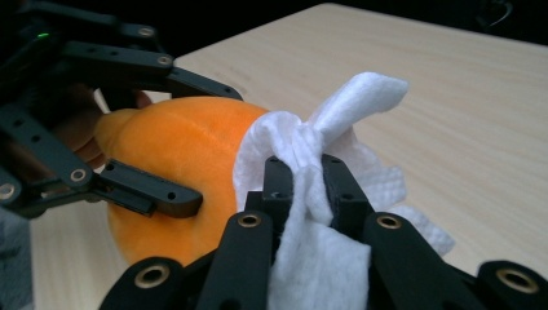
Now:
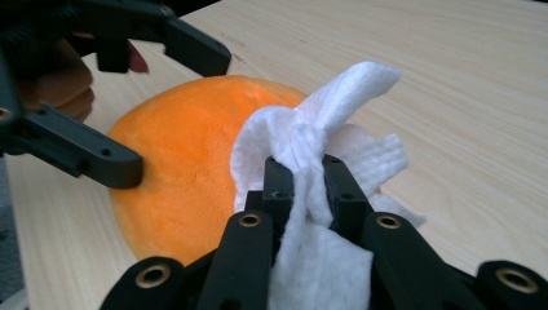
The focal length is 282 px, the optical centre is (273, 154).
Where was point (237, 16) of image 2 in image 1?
[243, 51]
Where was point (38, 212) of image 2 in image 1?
[52, 242]
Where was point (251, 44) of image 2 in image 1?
[256, 79]
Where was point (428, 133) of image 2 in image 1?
[423, 165]
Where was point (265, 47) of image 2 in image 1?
[269, 81]
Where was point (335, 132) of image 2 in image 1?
moved
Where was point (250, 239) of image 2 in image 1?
on the gripper
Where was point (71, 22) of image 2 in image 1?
moved
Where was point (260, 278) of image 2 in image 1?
on the gripper
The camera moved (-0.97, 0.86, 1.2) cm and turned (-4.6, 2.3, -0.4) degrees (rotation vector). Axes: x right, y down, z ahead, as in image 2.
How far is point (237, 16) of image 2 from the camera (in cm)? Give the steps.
In image 1: (243, 51)
Lens distortion: small
Without the rotation = (243, 51) rotated by (4.6, -2.3, 0.4) degrees = (231, 24)
Shift in y = 24 - 16 = 8 px, too small to triangulate
Estimated depth ≈ 44.0 cm
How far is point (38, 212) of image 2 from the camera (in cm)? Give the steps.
In image 1: (52, 242)
Lens distortion: small
Without the rotation = (52, 242) rotated by (4.6, -2.3, 0.4) degrees = (38, 219)
Shift in y = 219 - 212 = 7 px, too small to triangulate
Estimated depth ≈ 22.5 cm
